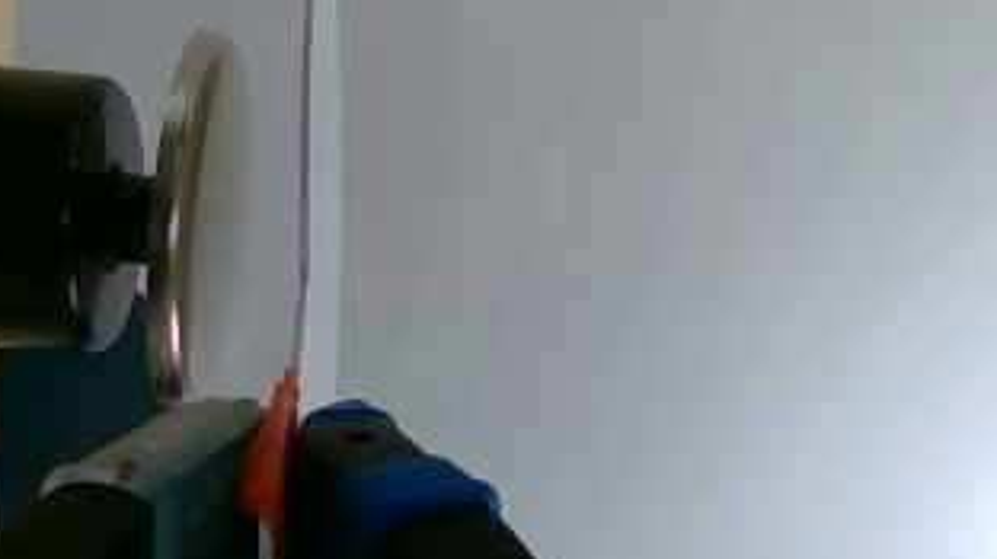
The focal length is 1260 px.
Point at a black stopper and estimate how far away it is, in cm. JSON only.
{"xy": [7, 190], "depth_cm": 14.6}
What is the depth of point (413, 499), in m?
0.103
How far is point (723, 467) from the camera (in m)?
1.722
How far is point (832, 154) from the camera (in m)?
1.261
